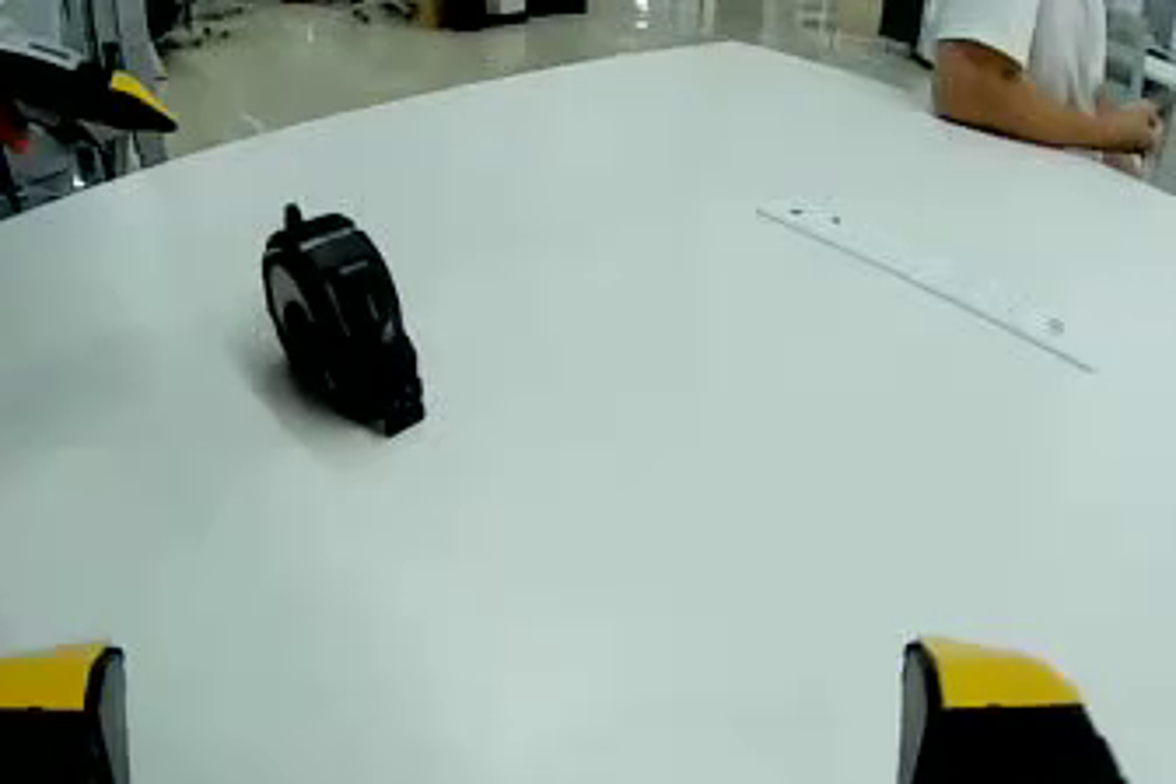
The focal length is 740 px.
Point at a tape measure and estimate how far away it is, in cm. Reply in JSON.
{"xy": [344, 316], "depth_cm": 33.6}
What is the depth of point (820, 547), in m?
0.282
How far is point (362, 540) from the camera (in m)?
0.289
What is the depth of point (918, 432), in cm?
34.2
